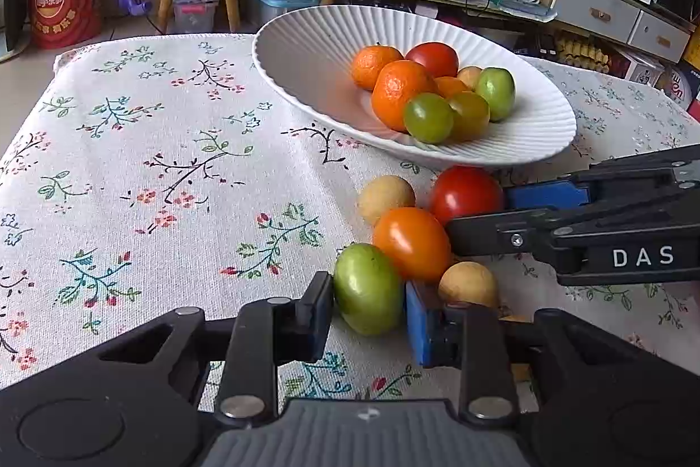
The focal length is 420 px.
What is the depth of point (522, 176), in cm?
25.5
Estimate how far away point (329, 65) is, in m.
0.28
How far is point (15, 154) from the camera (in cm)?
18.3
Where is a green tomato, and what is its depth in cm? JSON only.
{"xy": [368, 297], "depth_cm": 14.4}
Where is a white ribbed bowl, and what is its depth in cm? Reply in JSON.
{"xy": [300, 66], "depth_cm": 25.4}
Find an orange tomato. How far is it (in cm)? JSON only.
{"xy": [412, 243], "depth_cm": 16.5}
